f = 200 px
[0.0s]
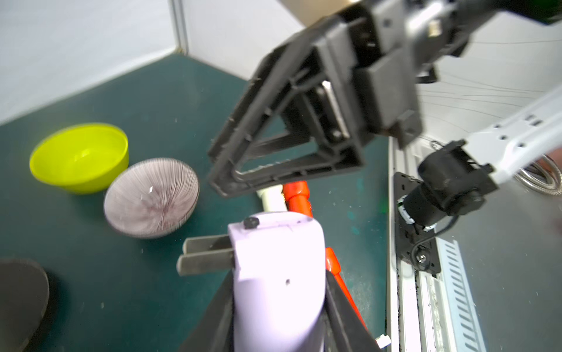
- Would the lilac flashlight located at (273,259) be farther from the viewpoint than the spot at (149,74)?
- no
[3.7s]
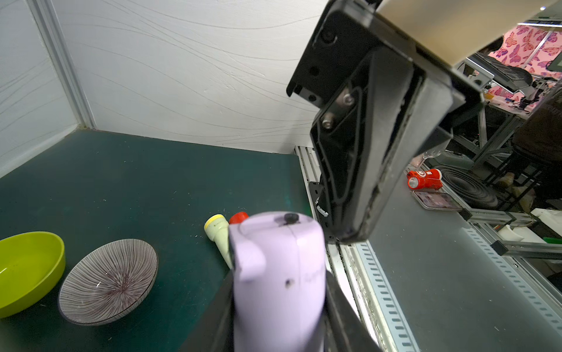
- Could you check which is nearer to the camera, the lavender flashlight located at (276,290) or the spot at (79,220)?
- the lavender flashlight located at (276,290)
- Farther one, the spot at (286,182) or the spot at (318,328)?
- the spot at (286,182)
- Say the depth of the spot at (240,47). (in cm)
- ~58.0 centimeters
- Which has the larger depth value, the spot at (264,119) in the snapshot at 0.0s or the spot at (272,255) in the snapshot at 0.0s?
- the spot at (264,119) in the snapshot at 0.0s
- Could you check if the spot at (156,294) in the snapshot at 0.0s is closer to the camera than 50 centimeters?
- yes
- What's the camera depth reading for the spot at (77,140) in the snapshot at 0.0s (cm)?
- ~31.9 centimeters
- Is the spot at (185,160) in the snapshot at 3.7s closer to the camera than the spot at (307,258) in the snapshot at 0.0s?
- no
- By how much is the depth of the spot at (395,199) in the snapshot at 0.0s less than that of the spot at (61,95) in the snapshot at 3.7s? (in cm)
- 18.6 centimeters
